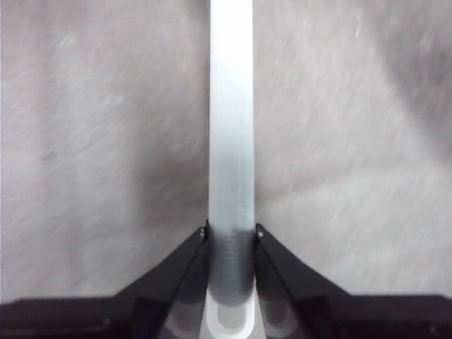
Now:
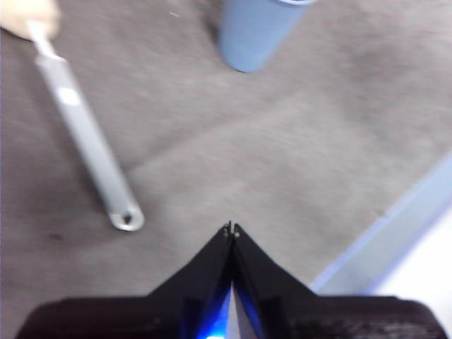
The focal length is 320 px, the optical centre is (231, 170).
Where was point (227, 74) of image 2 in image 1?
[406, 110]
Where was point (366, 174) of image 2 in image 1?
out of view
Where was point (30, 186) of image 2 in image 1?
[174, 193]
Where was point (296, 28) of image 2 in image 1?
out of view
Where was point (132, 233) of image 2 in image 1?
hidden
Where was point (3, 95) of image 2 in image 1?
[172, 96]
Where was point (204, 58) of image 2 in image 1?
[381, 87]
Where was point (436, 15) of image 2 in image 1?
out of view
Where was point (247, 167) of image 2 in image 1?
[411, 233]
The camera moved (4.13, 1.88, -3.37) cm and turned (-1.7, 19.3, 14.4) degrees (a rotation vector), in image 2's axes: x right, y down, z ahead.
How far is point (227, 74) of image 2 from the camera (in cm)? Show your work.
Match in image 1: (406, 110)
Lens distortion: small
Without the rotation = (406, 110) rotated by (1.7, -19.3, -14.4) degrees = (267, 82)
Shift in x = 267 - 227 = 40 px
Pixels from centre = 267 - 231 = 36 px
Depth = (focal length × move right - pixels from centre × move ahead) / shift = (320 × 4.13 - 36 × (-3.37)) / 40 = (1321.6 - (-121.32)) / 40 = 1442.92 / 40 = 36.1 cm
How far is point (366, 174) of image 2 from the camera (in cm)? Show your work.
Match in image 1: out of view, so can't triangulate
Estimated depth ≈ 37.4 cm
